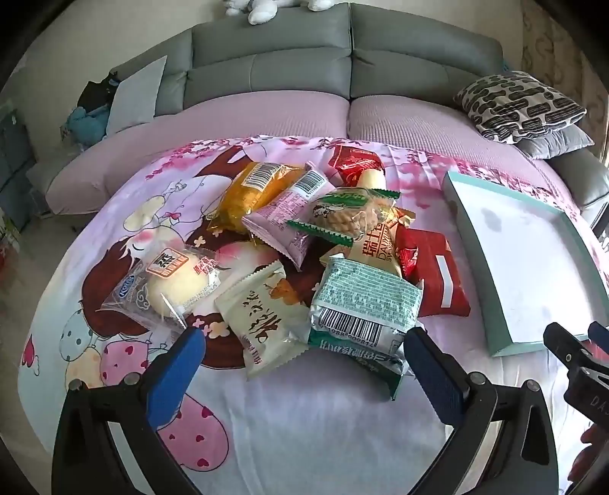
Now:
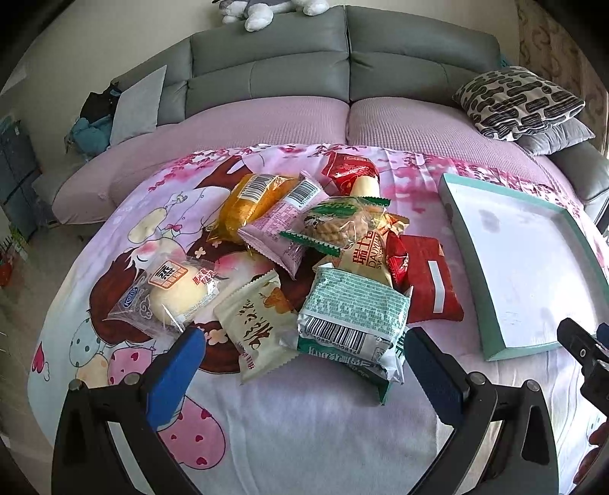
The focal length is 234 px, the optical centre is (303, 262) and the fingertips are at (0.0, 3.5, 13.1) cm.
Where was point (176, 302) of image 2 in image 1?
[176, 292]
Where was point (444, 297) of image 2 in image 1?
[452, 292]
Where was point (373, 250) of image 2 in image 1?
[383, 242]
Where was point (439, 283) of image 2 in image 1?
[447, 278]
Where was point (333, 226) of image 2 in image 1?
[345, 216]
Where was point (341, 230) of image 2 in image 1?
[353, 220]
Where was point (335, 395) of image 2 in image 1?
[344, 391]
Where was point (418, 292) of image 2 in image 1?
[428, 285]
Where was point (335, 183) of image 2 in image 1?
[341, 175]
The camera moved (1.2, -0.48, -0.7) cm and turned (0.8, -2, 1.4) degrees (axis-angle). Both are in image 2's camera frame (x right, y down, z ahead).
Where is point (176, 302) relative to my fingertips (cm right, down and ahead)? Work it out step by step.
Match in image 1: (176, 292)
Lens distortion: too large to triangulate
Depth ≈ 15.8 cm
Right of the camera ≈ -9.7 cm
Down from the camera ≈ 3.1 cm
From the fingertips = (right, down, depth) − fingertips = (-9.7, 3.1, 15.8) − (0.0, 3.5, 13.1) = (-9.7, -0.4, 2.7) cm
Between the fingers? no
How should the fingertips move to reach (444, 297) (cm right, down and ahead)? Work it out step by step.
Match in image 1: (452, 292)
Lens distortion: too large to triangulate
Depth ≈ 15.4 cm
Right of the camera ≈ 10.8 cm
Down from the camera ≈ 2.7 cm
From the fingertips = (right, down, depth) − fingertips = (10.8, 2.7, 15.4) − (0.0, 3.5, 13.1) = (10.8, -0.8, 2.3) cm
Between the fingers? no
